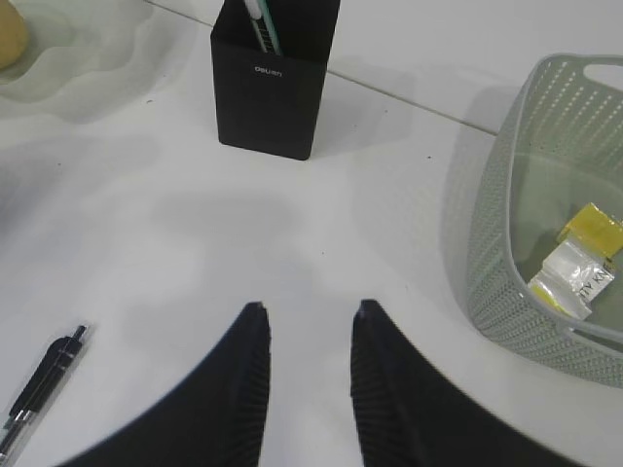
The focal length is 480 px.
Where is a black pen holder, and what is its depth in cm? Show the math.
Location: (274, 83)
Endpoints: (212, 59), (324, 81)
Span in pixels = √((324 - 212)² + (81 - 59)²) = 114 px
Physical span ≈ 7.4 cm
Distance from the camera = focal length × physical span / span in pixels = 480 × 7.4 / 114 = 31.2 cm
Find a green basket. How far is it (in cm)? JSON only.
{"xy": [505, 253], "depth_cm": 25.0}
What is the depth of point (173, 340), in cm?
30.0
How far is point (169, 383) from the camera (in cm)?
28.6
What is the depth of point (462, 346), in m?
0.32
